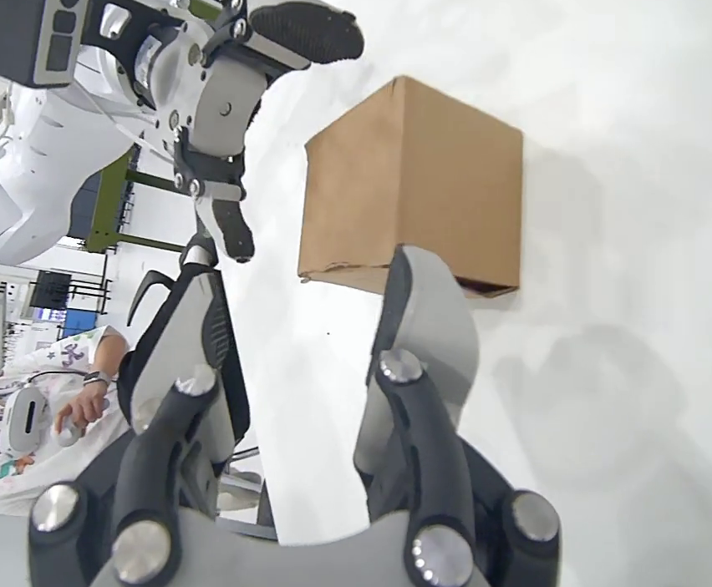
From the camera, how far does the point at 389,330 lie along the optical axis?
0.095 m

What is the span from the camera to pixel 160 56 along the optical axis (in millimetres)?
216

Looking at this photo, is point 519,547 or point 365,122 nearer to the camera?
point 519,547

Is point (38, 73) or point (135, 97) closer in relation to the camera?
point (38, 73)

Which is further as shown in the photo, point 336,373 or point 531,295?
point 336,373

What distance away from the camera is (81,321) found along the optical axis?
16.384 ft

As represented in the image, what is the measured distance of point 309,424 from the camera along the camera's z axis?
1.152ft

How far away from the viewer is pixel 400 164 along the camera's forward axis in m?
0.158

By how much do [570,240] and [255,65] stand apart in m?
0.181

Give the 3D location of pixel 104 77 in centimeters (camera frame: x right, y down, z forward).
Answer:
(-18.7, -16.2, 26.5)

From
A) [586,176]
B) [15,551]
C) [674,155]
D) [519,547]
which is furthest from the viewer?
[15,551]

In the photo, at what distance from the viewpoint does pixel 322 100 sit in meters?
0.380

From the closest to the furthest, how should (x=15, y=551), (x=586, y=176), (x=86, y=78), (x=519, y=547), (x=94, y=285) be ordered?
1. (x=519, y=547)
2. (x=586, y=176)
3. (x=86, y=78)
4. (x=15, y=551)
5. (x=94, y=285)

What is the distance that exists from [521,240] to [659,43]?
95mm

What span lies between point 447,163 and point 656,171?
0.258 ft

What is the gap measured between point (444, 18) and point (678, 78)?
158mm

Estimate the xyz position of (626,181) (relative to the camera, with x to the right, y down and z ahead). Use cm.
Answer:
(10.9, -4.5, 16.4)

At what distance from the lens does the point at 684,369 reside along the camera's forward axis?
0.145 meters

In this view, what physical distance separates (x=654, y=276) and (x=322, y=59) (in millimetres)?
175

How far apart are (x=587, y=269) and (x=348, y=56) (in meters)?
0.151

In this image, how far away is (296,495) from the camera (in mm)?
358

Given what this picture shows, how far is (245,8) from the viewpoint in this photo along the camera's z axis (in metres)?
0.175

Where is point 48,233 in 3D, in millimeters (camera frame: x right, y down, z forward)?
(-368, -72, 427)
